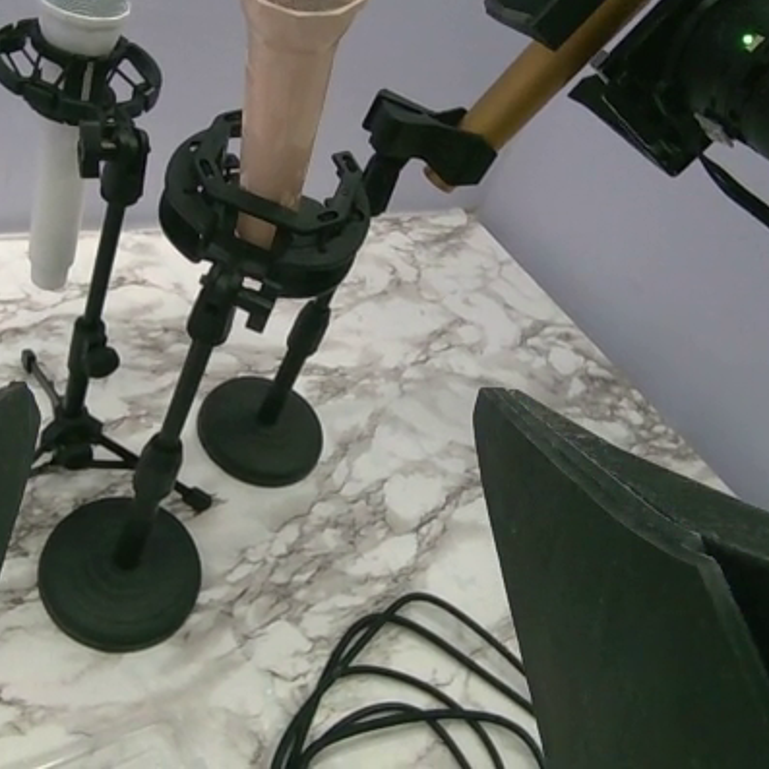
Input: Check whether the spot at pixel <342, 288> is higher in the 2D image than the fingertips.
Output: Yes.
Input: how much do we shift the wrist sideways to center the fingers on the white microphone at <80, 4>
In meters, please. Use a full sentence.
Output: Centering the tool tip on the white microphone at <80, 4> calls for a sideways translation of 0.102m left.
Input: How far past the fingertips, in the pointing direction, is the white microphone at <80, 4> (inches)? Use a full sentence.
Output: The approach depth from the fingertips to the white microphone at <80, 4> is about 11.3in.
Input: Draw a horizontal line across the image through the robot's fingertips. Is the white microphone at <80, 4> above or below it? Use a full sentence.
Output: In the image, the white microphone at <80, 4> is above the robot's fingertips.
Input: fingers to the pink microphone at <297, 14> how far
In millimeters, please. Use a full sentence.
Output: The distance from the fingertips to the pink microphone at <297, 14> is 150mm.
